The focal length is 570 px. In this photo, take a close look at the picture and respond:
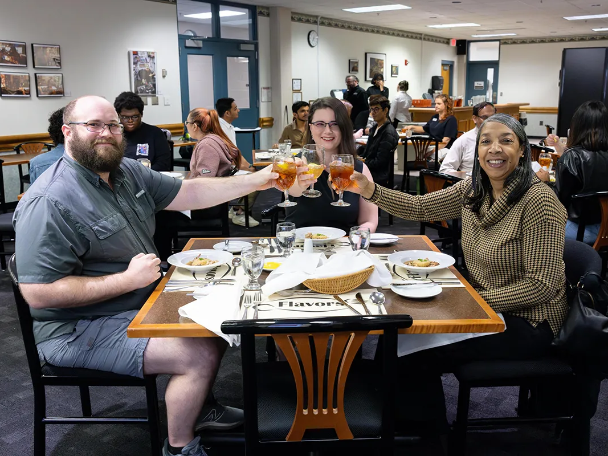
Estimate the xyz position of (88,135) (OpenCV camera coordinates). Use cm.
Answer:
(-75, -32, 201)

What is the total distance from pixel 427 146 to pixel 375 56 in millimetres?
7310

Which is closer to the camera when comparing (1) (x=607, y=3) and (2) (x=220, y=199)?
(2) (x=220, y=199)

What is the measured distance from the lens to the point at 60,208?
1849 millimetres

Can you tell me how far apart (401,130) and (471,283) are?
23.2 ft

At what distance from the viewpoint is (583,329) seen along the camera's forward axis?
1774mm

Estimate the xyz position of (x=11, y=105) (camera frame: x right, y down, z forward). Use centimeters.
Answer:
(-351, -147, 688)

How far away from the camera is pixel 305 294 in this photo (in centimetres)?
183

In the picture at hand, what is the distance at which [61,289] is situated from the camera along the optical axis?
178 centimetres

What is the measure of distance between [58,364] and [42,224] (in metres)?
0.47

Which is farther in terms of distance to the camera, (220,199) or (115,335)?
(220,199)

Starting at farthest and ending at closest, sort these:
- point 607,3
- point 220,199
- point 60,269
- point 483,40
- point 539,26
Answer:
point 483,40 > point 539,26 > point 607,3 > point 220,199 > point 60,269

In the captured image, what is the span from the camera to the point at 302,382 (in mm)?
1504

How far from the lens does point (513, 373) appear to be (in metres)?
1.88

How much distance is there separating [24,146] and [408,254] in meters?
6.06

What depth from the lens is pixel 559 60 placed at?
16598 millimetres

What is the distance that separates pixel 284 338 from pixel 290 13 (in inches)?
395

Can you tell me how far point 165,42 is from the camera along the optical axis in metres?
8.55

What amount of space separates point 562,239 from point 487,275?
11.7 inches

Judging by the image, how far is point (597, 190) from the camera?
3.48 metres

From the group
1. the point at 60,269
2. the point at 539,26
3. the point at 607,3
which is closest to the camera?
the point at 60,269

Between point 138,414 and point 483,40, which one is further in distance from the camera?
point 483,40

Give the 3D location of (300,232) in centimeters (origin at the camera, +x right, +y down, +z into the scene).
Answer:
(-1, 2, 250)
